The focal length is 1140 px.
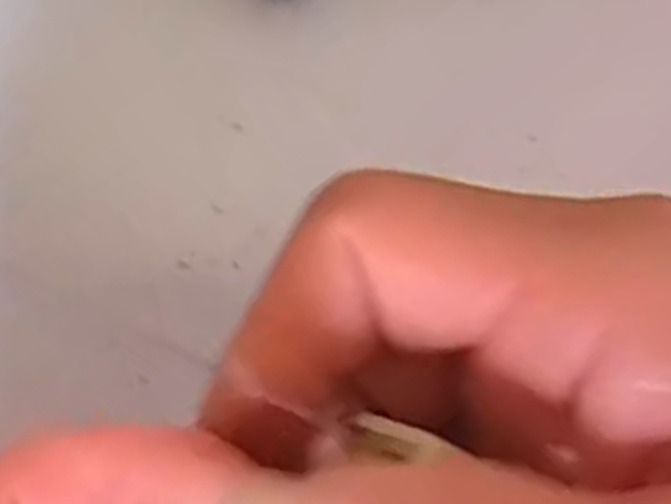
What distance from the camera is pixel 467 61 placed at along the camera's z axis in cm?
29.1

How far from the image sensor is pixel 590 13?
297 millimetres

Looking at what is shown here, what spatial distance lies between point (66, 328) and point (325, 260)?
4.58 inches

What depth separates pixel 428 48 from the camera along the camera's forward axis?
292 millimetres

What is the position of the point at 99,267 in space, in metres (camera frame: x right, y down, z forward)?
(-0.056, 0.004, 0.266)

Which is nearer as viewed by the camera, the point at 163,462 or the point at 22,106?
the point at 163,462

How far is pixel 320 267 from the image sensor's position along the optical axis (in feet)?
0.525

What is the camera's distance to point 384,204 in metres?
0.161

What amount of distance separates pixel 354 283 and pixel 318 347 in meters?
0.011

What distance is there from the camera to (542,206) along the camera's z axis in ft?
0.544

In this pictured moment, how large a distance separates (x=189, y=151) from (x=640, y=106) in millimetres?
109

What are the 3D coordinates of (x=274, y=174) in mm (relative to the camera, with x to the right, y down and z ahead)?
(-15, -19, 276)

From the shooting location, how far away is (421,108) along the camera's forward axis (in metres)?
0.287

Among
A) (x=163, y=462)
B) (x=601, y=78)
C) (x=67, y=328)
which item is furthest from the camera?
(x=601, y=78)

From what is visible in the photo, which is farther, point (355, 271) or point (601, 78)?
point (601, 78)

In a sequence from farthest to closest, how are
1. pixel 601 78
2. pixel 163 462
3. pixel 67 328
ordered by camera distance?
pixel 601 78 > pixel 67 328 > pixel 163 462

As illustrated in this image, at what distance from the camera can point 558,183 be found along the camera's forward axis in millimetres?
279

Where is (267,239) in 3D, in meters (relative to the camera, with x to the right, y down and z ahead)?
(-0.016, -0.003, 0.271)

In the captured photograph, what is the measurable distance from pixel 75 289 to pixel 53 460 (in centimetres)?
11.6

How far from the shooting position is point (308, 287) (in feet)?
0.528

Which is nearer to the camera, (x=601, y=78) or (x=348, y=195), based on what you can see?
(x=348, y=195)
